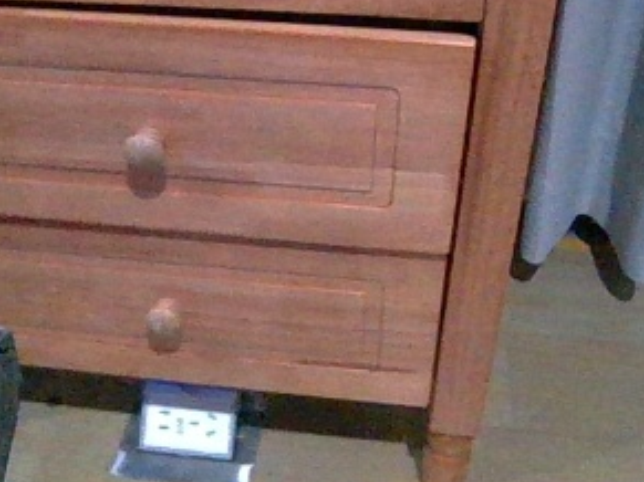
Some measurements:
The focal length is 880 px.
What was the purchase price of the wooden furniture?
The photo cannot tell.
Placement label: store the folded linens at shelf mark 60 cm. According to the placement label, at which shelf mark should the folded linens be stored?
60 cm
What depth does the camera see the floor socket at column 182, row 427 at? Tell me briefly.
Depth: 29.3 inches.
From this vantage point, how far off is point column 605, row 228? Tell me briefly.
About 37.7 inches from the camera.
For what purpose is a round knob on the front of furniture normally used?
Pulling it open.
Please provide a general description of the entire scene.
The photo shows the lower part of a reddish-brown wooden piece of furniture with round knobs, standing on a light wood-toned floor. A white panel with dark slots is visible beneath it, and grey fabric hangs on the right. A dark object is partly visible at the left edge.
